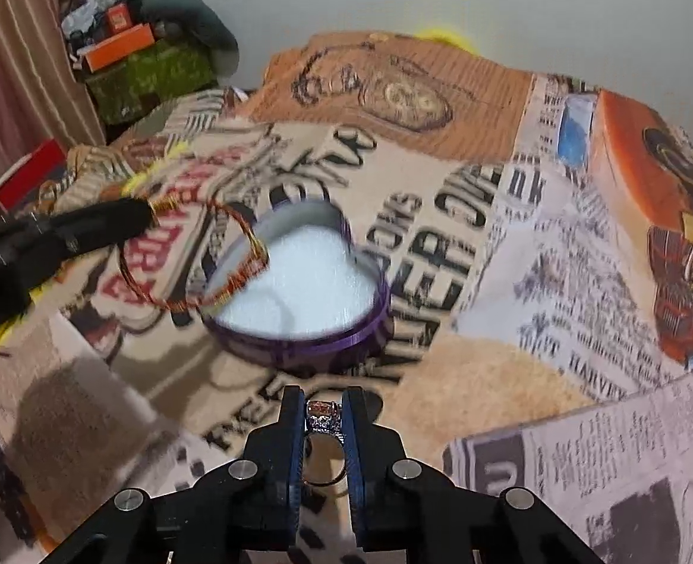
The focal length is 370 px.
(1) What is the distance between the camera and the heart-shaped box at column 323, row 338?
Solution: I'd estimate 16.5 centimeters.
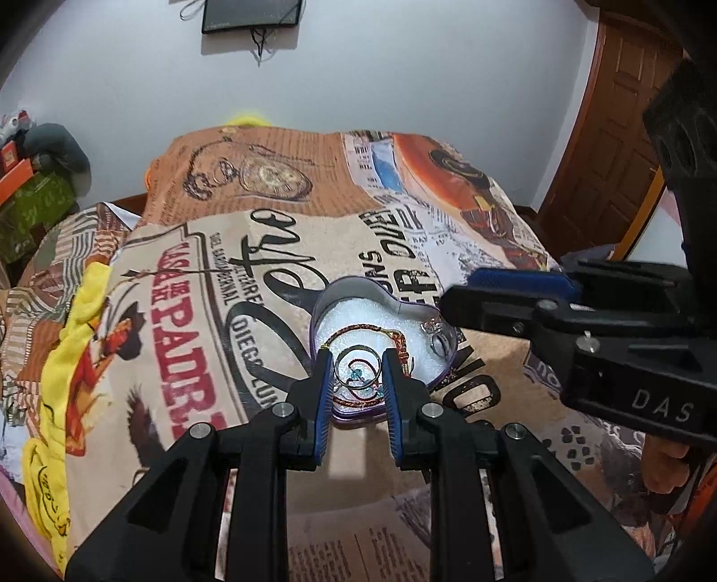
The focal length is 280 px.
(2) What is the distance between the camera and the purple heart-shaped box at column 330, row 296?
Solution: I'd estimate 19.4 centimeters.
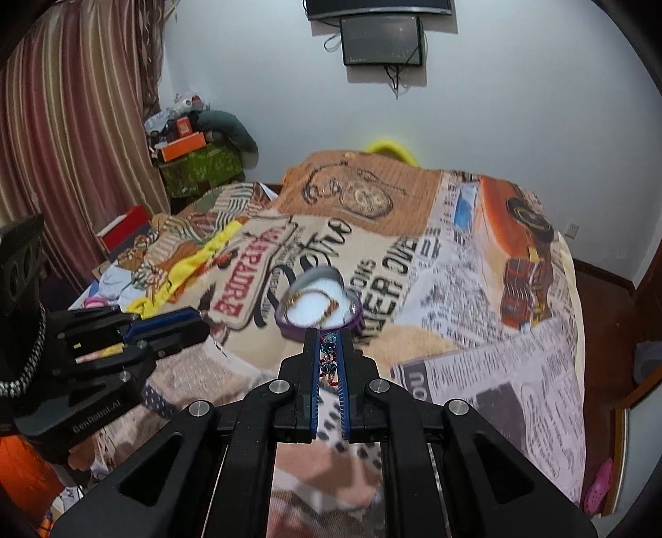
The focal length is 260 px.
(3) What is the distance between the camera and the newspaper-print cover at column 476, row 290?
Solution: I'd estimate 33.5 centimeters.
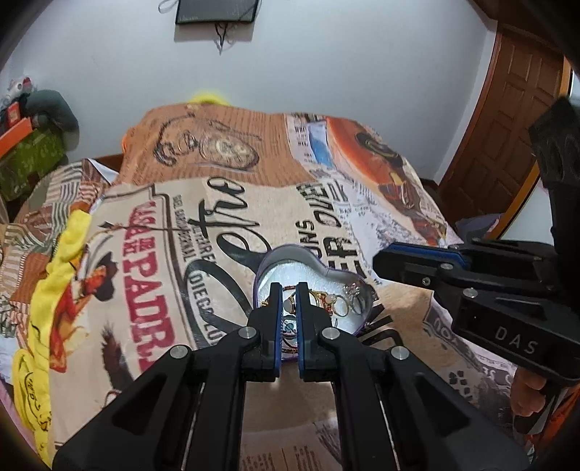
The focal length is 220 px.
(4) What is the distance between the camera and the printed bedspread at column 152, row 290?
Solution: I'd estimate 16.7 centimeters.
